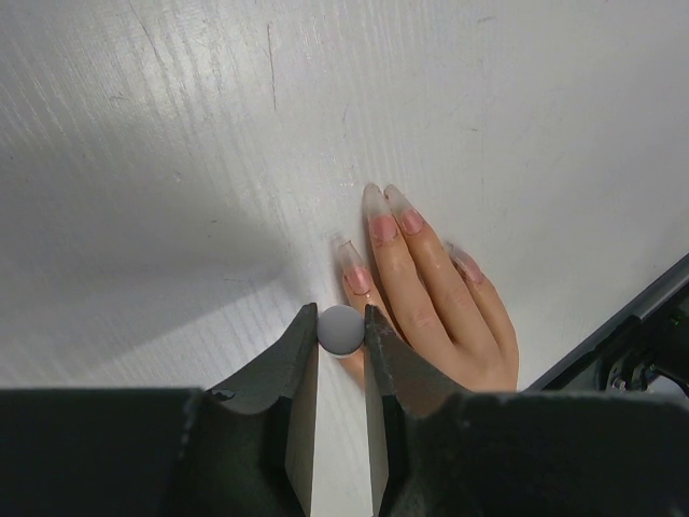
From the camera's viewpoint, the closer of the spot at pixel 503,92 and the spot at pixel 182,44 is the spot at pixel 182,44.
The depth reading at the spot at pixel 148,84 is one hundred thirteen millimetres.
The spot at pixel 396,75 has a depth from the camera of one hundred fifty-five millimetres.
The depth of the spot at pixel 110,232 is one hundred twenty-two millimetres.
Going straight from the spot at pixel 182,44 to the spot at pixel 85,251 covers sixty-four millimetres.
